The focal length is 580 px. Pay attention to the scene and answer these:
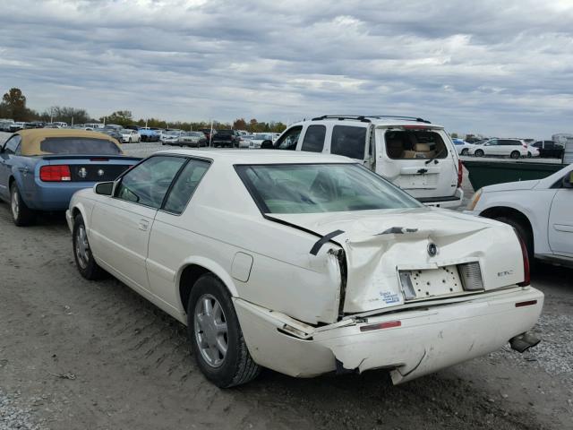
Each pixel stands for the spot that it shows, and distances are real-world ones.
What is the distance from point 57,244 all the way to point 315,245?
5.92m

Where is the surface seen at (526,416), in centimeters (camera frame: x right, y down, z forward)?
(143, 120, 344)

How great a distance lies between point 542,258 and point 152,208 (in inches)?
173

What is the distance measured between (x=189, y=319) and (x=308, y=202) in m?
1.11

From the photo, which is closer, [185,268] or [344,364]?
[344,364]

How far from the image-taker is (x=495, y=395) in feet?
12.1

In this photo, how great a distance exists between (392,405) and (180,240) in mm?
1723

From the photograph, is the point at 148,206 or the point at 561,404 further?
the point at 148,206

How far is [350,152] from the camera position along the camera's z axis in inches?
349

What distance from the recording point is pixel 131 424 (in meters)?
3.18

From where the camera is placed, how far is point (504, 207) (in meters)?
7.04

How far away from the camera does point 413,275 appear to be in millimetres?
3148

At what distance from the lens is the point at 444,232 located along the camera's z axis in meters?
3.30

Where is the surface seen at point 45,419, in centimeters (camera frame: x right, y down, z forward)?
(-134, 113, 319)

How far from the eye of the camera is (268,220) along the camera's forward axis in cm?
340

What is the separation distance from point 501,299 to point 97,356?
2743 mm

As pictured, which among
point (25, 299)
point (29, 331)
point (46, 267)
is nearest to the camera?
point (29, 331)

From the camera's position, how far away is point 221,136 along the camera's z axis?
49.0 m

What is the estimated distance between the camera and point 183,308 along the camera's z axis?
157 inches

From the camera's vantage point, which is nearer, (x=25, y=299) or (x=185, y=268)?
(x=185, y=268)

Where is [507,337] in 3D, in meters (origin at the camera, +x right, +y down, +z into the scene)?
(1.31, 0.72, 3.42)

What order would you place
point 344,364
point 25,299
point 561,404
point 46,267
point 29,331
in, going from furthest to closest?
point 46,267 → point 25,299 → point 29,331 → point 561,404 → point 344,364

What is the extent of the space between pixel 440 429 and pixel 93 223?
3675 millimetres
